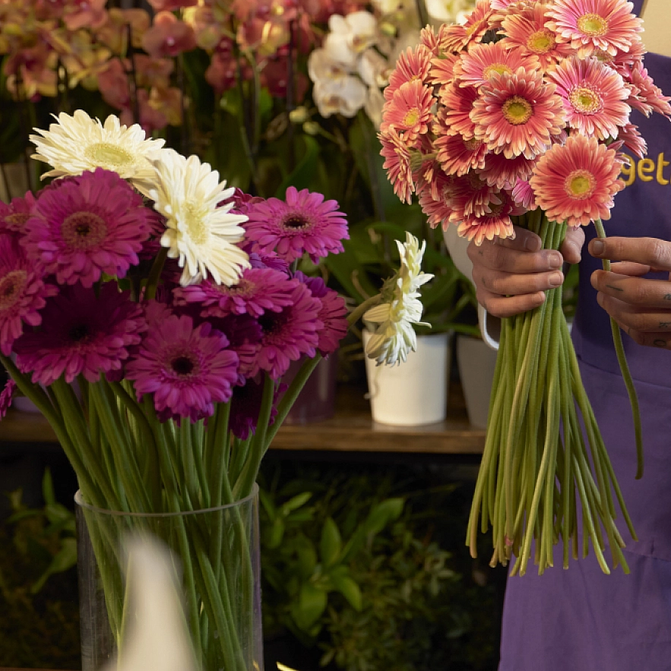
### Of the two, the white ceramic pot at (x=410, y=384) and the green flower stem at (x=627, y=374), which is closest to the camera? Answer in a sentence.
The green flower stem is closest.

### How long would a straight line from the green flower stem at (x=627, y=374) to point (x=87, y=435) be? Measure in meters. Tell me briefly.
Somewhere around 0.47 meters.

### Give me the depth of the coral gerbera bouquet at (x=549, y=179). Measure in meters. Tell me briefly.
1.18 meters, roughly.

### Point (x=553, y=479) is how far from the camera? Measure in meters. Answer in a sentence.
Its depth is about 1.29 meters.

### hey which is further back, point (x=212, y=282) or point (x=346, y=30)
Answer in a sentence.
Point (x=346, y=30) is the more distant one.

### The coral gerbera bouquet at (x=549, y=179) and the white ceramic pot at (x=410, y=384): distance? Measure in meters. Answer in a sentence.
That's roughly 0.99 meters.

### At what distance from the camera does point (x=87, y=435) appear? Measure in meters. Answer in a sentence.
It's about 1.10 meters away.

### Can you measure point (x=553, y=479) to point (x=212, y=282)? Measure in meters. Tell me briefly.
Around 0.37 meters.

